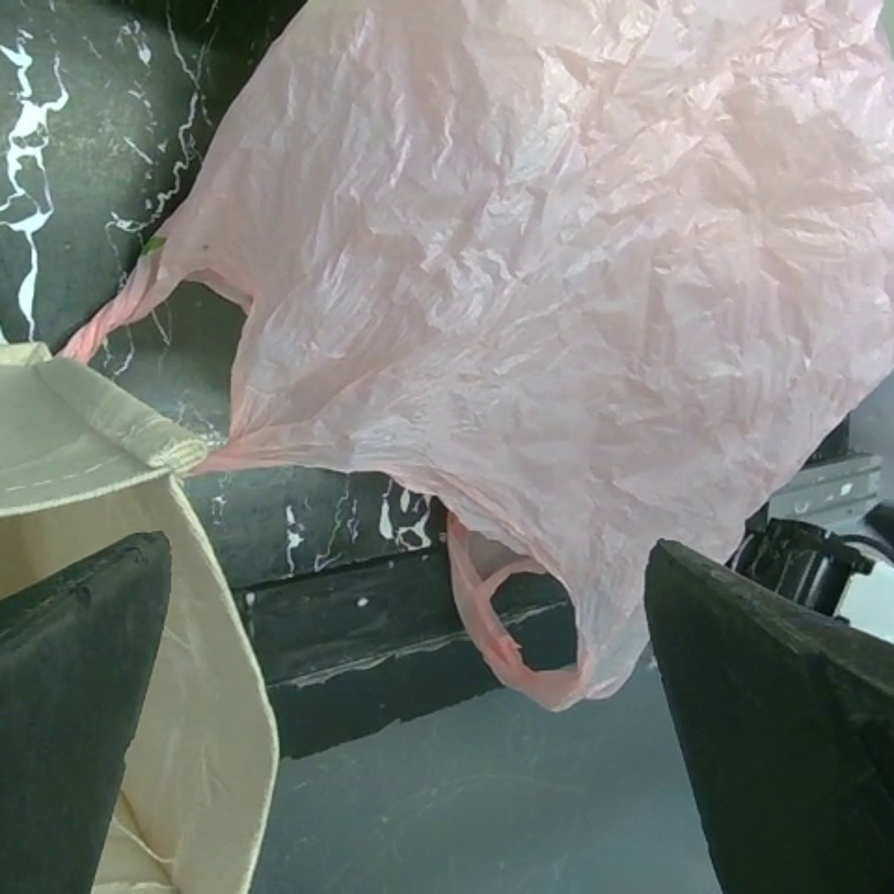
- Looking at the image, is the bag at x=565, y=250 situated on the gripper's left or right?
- Right!
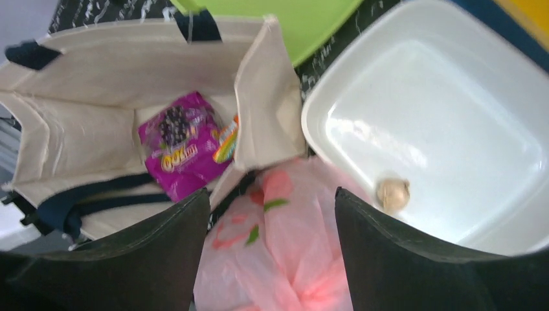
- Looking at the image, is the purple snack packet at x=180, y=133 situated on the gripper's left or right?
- Left!
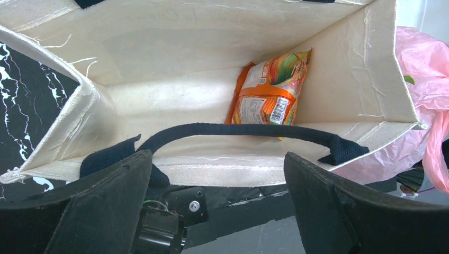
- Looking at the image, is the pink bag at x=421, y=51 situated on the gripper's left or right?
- Right!
